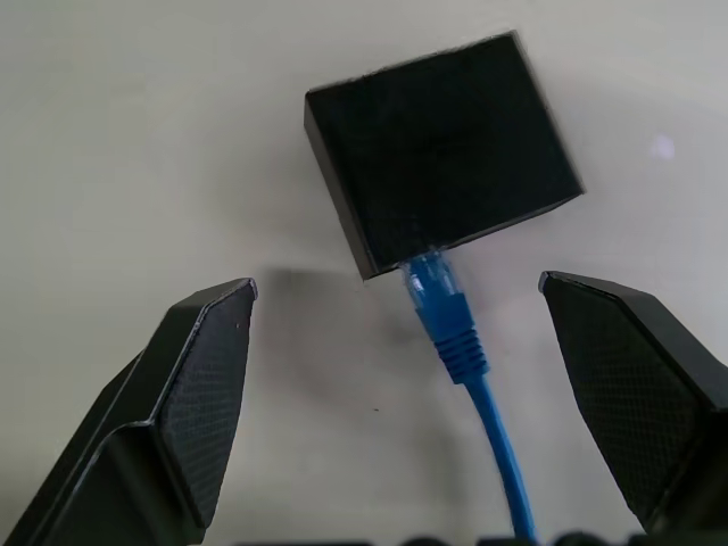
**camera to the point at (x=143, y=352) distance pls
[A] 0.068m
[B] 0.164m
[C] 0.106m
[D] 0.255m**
[A] 0.068m

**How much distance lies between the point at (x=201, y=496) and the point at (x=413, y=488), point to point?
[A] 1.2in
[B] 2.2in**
[B] 2.2in

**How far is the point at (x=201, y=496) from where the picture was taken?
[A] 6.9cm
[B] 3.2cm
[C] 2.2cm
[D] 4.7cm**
[A] 6.9cm

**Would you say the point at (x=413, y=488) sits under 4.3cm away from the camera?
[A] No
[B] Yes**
[A] No

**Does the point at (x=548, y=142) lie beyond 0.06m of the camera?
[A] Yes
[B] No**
[A] Yes

